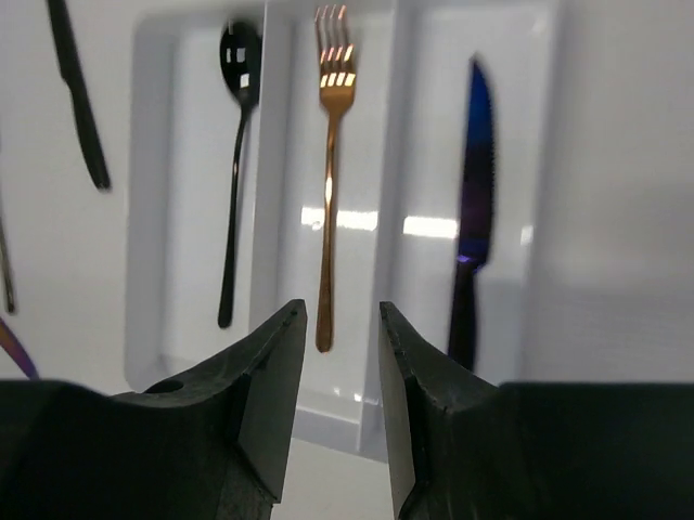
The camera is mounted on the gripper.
Suppose a light puff of air blows the gold fork at (336, 49) slightly toward the camera's right. Do the gold fork at (336, 49) and the black knife at (66, 48) end up closer together or further apart?
A) closer together B) further apart
Answer: B) further apart
If I put my fingers on the left side of the black knife at (66, 48), from the camera's view, are they between the black knife at (66, 48) and the gold fork at (336, 49)?
A) no B) yes
Answer: A) no
